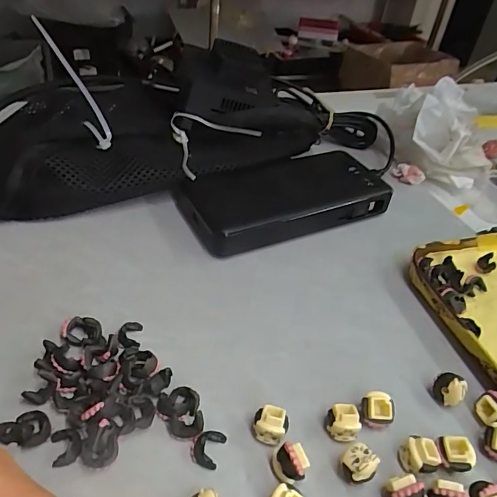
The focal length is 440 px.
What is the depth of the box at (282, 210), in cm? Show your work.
Edges: (190, 227), (381, 177)
Physical span: about 15.6 cm
Apparent span = sqrt((381 - 190)^2 + (227 - 177)^2) = 197 px
Distance = focal length * physical span / apparent span = 440 * 15.6 / 197 = 34.8 cm
